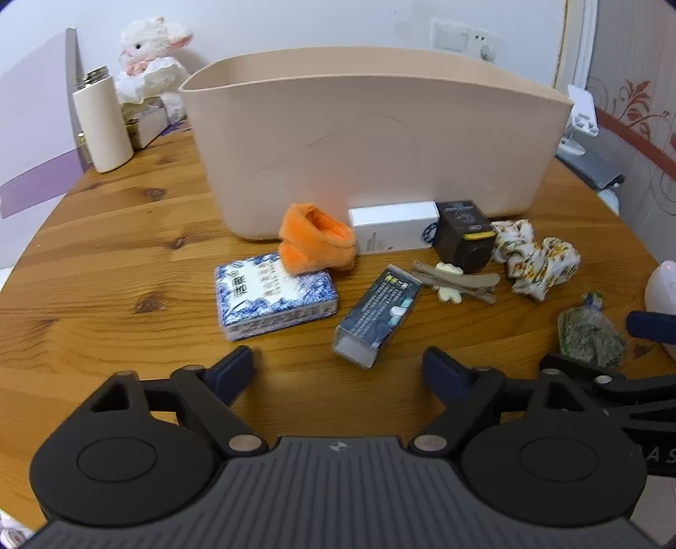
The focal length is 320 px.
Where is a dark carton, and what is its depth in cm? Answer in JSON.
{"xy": [378, 314], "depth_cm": 15.6}
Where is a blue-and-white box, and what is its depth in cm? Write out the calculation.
Pixel: (272, 295)
Edges: (216, 306), (329, 277)
Apparent size = sqrt((329 - 216)^2 + (306 - 277)^2) = 117 px
True size: about 6.4 cm
Distance = focal length * true size / apparent size = 320 * 6.4 / 117 = 17.5 cm
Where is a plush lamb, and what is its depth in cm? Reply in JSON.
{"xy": [150, 55], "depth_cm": 38.3}
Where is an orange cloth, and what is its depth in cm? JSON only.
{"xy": [314, 245], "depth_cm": 16.0}
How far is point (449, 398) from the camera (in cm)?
11.1
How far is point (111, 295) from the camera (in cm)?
19.4
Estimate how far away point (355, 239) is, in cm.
20.6
